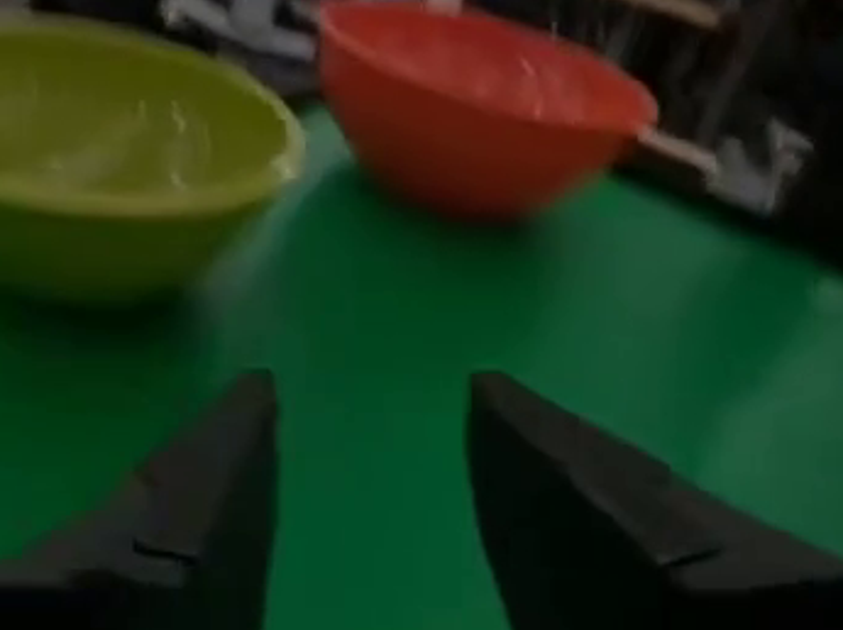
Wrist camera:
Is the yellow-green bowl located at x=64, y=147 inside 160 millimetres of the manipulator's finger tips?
no
